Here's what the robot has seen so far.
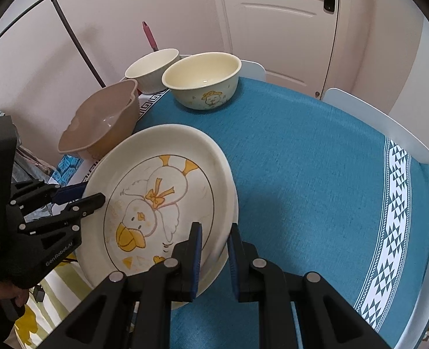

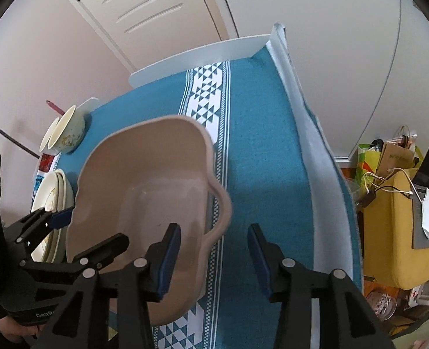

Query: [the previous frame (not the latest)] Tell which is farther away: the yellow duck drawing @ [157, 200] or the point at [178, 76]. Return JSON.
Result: {"value": "point at [178, 76]"}
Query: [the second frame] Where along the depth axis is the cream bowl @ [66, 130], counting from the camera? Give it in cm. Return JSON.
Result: {"value_cm": 27.0}
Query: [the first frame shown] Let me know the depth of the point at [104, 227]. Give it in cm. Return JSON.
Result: {"value_cm": 15.8}
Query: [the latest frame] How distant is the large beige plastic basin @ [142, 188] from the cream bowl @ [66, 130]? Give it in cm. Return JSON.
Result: {"value_cm": 27.2}
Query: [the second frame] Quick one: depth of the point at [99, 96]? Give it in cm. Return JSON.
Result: {"value_cm": 97.5}
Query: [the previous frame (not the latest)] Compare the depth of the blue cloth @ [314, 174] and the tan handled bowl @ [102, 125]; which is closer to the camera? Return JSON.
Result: {"value": "blue cloth"}
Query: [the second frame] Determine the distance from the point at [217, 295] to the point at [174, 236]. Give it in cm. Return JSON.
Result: {"value_cm": 7.1}
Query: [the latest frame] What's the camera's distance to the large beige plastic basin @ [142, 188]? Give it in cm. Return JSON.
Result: {"value_cm": 18.0}
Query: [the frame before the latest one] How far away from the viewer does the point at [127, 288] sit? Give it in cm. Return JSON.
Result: {"value_cm": 5.8}
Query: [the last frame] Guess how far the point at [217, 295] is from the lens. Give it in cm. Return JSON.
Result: {"value_cm": 12.0}
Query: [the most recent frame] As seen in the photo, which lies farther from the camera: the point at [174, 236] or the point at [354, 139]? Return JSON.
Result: {"value": "point at [354, 139]"}
